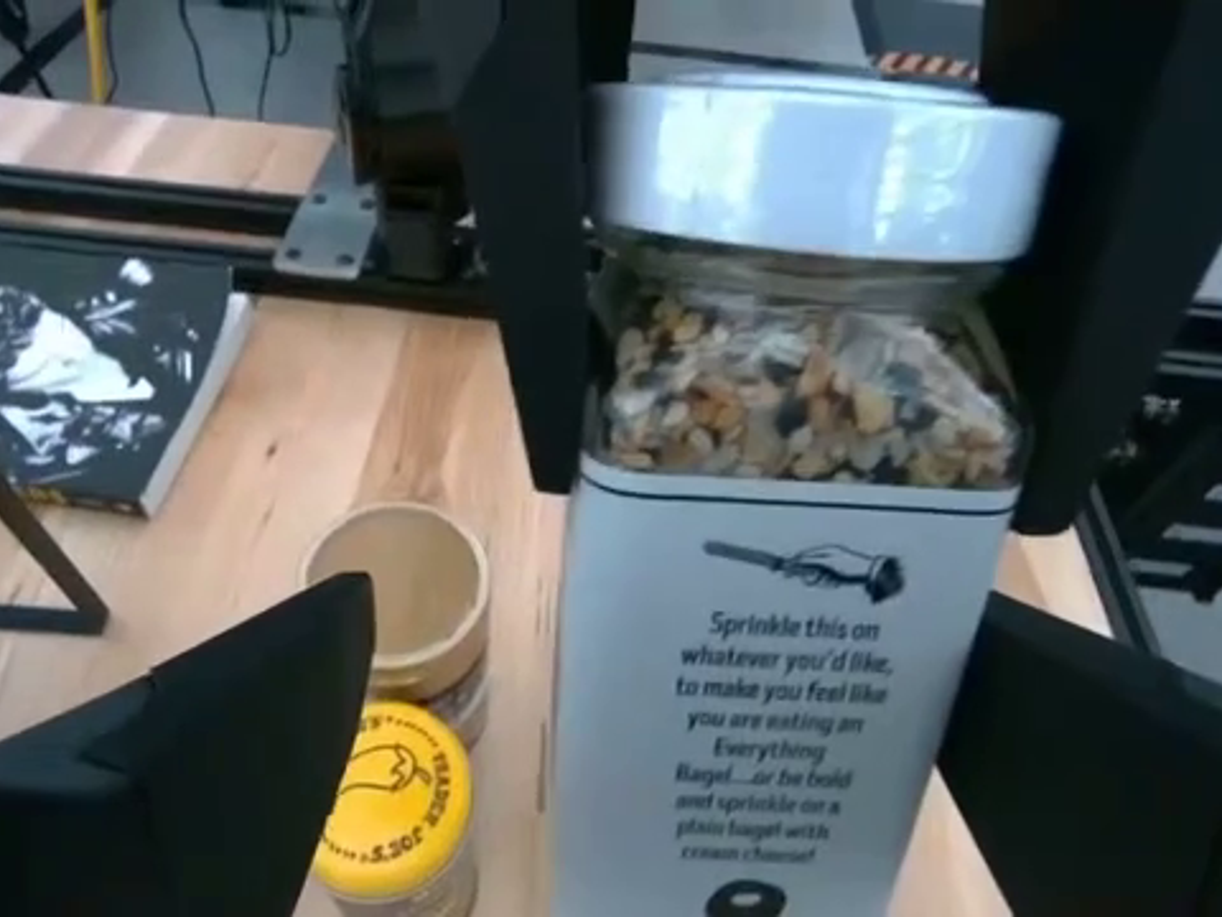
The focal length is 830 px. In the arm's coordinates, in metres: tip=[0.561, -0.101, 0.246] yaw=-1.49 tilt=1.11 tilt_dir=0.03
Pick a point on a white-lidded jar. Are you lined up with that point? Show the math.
White-lidded jar: pixel (818, 485)
Spot straight below the gripper: (633, 611)
Offset right in the image ≈ 0.009 m
Offset up in the image ≈ -0.013 m, ignoring height (the point only appears above the landing spot because of the viewpoint)
Image right, in the arm's axes = (cos(yaw), sin(yaw)) = (cos(-1.49), sin(-1.49)) = (0.081, -0.997)
Image up, in the arm's axes = (-sin(yaw), cos(yaw)) = (0.997, 0.081)
Move = offset right × image right + offset up × image up = 0.009 × (0.081, -0.997) + (-0.013) × (0.997, 0.081) = (-0.012, -0.010) m
New position = tip + move = (0.561, -0.101) + (-0.012, -0.010) = (0.549, -0.111) m
Distance to move = √((-0.012)² + (-0.010)²) = 0.016 m
Lined up (within 0.02 m)? 0.016 < 0.02, so yes
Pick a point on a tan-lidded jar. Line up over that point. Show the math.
Tan-lidded jar: pixel (406, 589)
Spot straight below the gripper: (633, 611)
Offset right in the image ≈ -0.046 m
Offset up in the image ≈ 0.084 m
Image right, in the arm's axes = (cos(yaw), sin(yaw)) = (cos(-1.49), sin(-1.49)) = (0.081, -0.997)
Image up, in the arm's axes = (-sin(yaw), cos(yaw)) = (0.997, 0.081)
Move = offset right × image right + offset up × image up = -0.046 × (0.081, -0.997) + 0.084 × (0.997, 0.081) = (0.080, 0.053) m
New position = tip + move = (0.561, -0.101) + (0.080, 0.053) = (0.641, -0.048) m
Distance to move = √(0.080² + 0.053²) = 0.096 m
Lined up before the move (within 0.02 m)? 0.096 ≥ 0.02, so no
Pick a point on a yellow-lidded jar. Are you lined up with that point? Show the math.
Yellow-lidded jar: pixel (385, 798)
Spot straight below the gripper: (633, 611)
Offset right in the image ≈ -0.044 m
Offset up in the image ≈ 0.022 m, ignoring height (the point only appears below the landing spot because of the viewpoint)
Image right, in the arm's axes = (cos(yaw), sin(yaw)) = (cos(-1.49), sin(-1.49)) = (0.081, -0.997)
Image up, in the arm's axes = (-sin(yaw), cos(yaw)) = (0.997, 0.081)
Move = offset right × image right + offset up × image up = -0.044 × (0.081, -0.997) + 0.022 × (0.997, 0.081) = (0.018, 0.046) m
New position = tip + move = (0.561, -0.101) + (0.018, 0.046) = (0.579, -0.055) m
Distance to move = √(0.018² + 0.046²) = 0.049 m
Lined up (within 0.02 m)? 0.049 ≥ 0.02, so no
